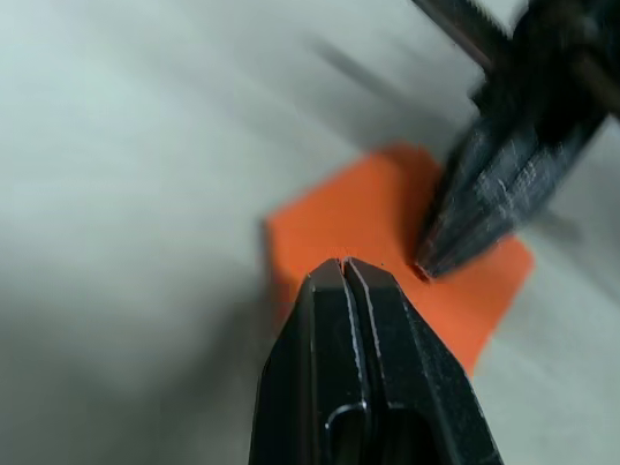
- closer to camera (point <91, 353> vs point <544, 346>): point <91, 353>
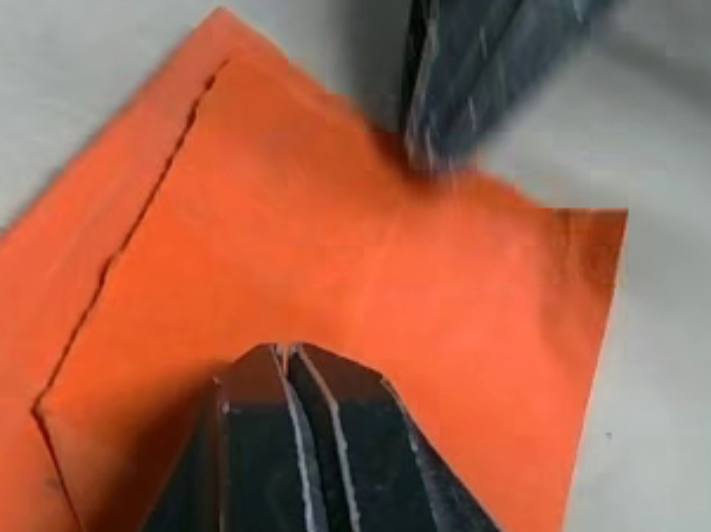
- closer to camera (point <64, 20> vs point <194, 459>): point <194, 459>
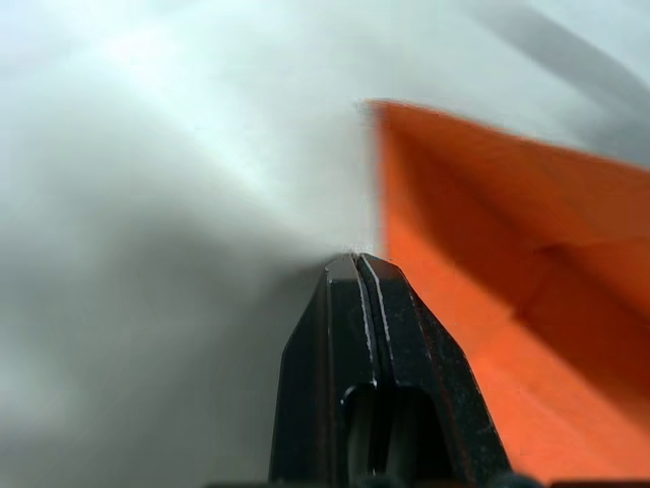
- closer to camera (point <453, 397> vs point <606, 436>): point <453, 397>
